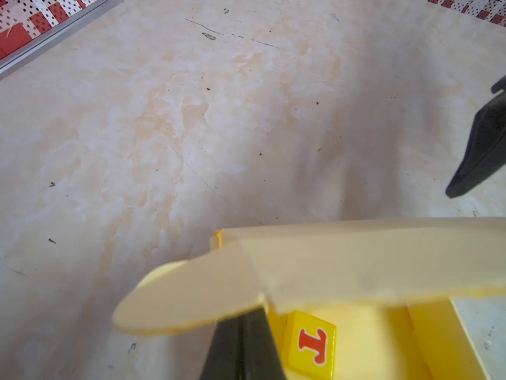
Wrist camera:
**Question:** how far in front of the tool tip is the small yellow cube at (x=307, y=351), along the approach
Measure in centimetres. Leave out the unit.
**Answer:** 3.1

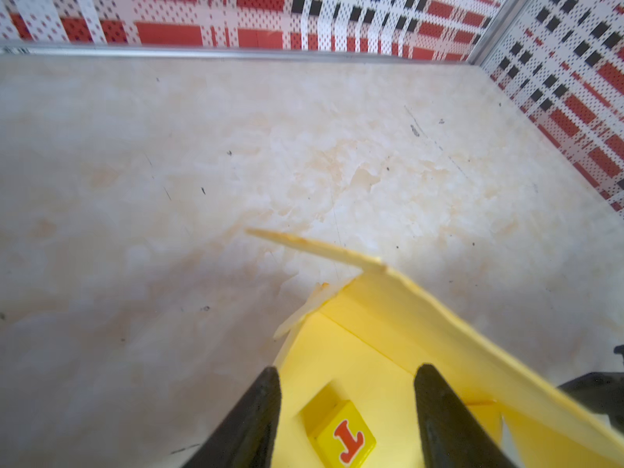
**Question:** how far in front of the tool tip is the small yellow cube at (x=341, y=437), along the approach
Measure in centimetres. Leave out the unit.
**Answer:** 2.9

